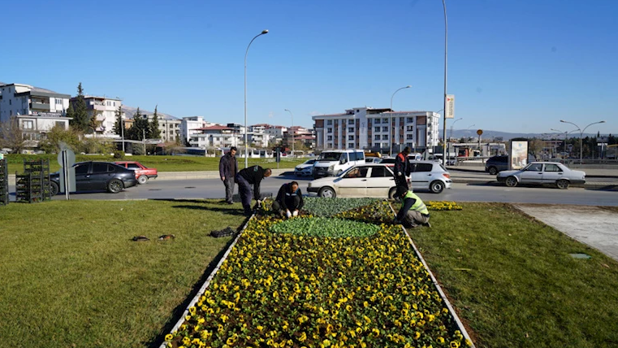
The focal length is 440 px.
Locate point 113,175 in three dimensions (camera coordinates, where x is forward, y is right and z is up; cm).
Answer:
(2110, -947, -6)

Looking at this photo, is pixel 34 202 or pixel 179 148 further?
pixel 179 148

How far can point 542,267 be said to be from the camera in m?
7.93

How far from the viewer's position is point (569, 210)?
14760 mm

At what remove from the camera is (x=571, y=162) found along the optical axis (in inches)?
2186

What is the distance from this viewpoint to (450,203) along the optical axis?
1516 cm

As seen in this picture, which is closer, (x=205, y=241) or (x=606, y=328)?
(x=606, y=328)

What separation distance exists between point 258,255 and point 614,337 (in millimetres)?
5490

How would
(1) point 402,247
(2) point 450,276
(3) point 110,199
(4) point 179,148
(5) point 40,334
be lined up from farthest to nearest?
(4) point 179,148 > (3) point 110,199 > (1) point 402,247 > (2) point 450,276 > (5) point 40,334

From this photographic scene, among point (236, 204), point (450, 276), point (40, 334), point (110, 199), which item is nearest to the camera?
point (40, 334)

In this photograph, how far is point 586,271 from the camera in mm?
7702

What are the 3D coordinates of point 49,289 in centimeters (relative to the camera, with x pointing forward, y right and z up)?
(633, -376, -168)

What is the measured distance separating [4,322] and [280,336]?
3.34 m

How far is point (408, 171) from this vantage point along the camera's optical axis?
54.3ft

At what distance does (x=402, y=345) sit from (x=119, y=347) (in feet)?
10.1

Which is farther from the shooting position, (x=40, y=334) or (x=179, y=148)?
(x=179, y=148)

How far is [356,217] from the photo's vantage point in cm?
1235

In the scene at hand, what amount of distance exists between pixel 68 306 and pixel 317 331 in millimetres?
3332

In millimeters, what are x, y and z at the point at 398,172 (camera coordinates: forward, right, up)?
(16338, 3337, 43)

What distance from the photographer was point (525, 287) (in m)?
6.83

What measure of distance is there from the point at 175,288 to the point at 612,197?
2012 centimetres

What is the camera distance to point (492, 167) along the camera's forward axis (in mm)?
38391

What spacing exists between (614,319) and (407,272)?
2.85 m
